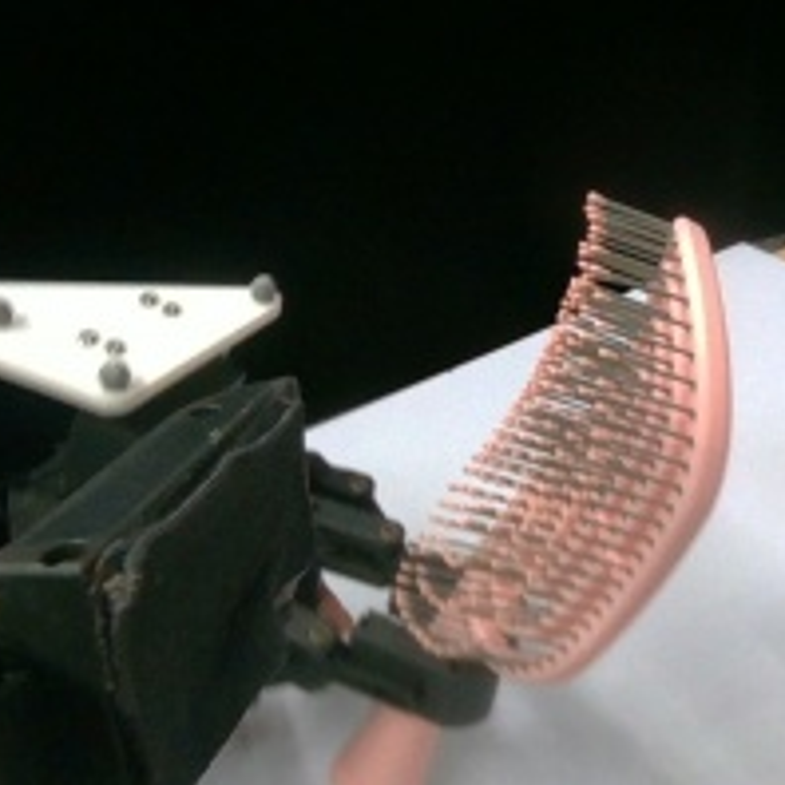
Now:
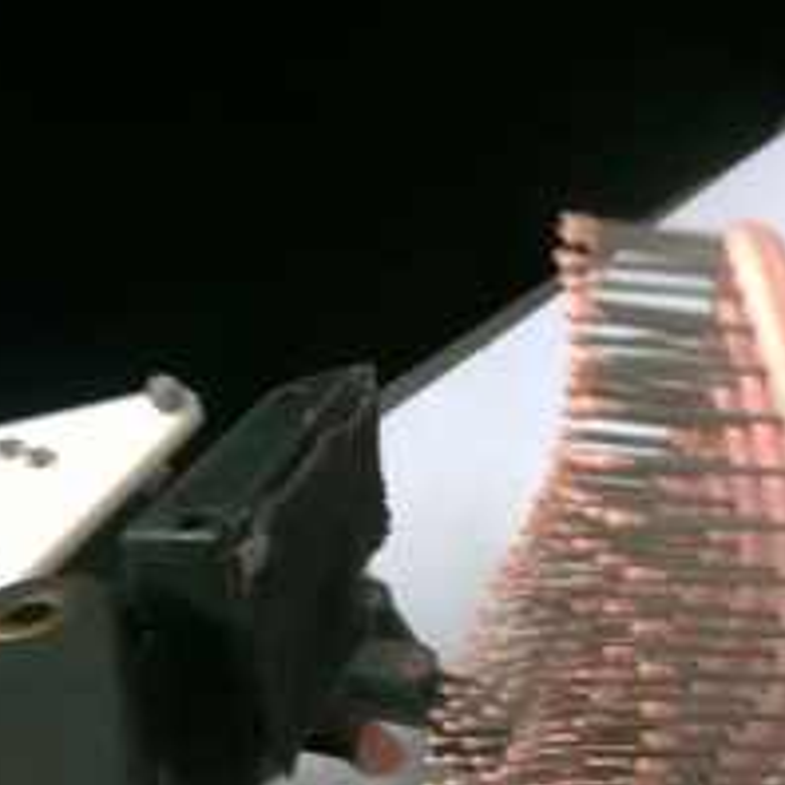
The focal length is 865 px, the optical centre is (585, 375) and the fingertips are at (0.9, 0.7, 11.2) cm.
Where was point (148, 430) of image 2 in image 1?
[243, 312]
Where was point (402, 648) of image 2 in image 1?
[379, 520]
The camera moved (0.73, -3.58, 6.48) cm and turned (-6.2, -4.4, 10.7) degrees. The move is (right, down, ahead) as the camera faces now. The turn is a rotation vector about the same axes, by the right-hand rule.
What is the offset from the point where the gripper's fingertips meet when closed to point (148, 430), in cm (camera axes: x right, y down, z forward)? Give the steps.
Same point in image 1: (243, 312)
Lens distortion: small
With the camera's turn undone = (243, 312) rotated by (6.2, 4.4, -10.7) degrees = (300, 278)
Parallax in x = 300 − 148 = 152 px
Pixels from centre = 300 − 585 = -285 px
Depth = (focal length × move right − pixels from centre × move ahead) ÷ parallax = (865 × 0.73 − (-285) × 6.48) ÷ 152 = (631.45 − (-1846.8)) ÷ 152 = 2478.25 ÷ 152 = 16.3 cm
Right of the camera = (x − centre x) × depth ÷ focal length = (148 − 585) × 16.3 ÷ 865 = -8.2 cm
Down from the camera = (y − centre y) × depth ÷ focal length = (430 − 375) × 16.3 ÷ 865 = 1.0 cm
Offset = (right, down, depth) − fingertips = (-8.2, 1.0, 16.3) − (0.9, 0.7, 11.2) = (-9.1, 0.3, 5.1) cm
Between the fingers? no
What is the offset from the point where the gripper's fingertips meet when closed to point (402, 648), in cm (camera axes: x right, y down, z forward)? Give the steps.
Same point in image 1: (379, 520)
Lens distortion: small
With the camera's turn undone = (379, 520) rotated by (6.2, 4.4, -10.7) degrees = (471, 453)
Parallax in y = 453 − 648 = -195 px
Pixels from centre = 453 − 375 = 78 px
Depth = (focal length × move down − pixels from centre × move ahead) ÷ parallax = (865 × (-3.58) − 78 × 6.48) ÷ (-195) = (-3096.7 − 505.44) ÷ (-195) = -3602.14 ÷ (-195) = 18.5 cm
Right of the camera = (x − centre x) × depth ÷ focal length = (402 − 585) × 18.5 ÷ 865 = -3.9 cm
Down from the camera = (y − centre y) × depth ÷ focal length = (648 − 375) × 18.5 ÷ 865 = 5.8 cm
Offset = (right, down, depth) − fingertips = (-3.9, 5.8, 18.5) − (0.9, 0.7, 11.2) = (-4.8, 5.1, 7.3) cm
Between the fingers? no
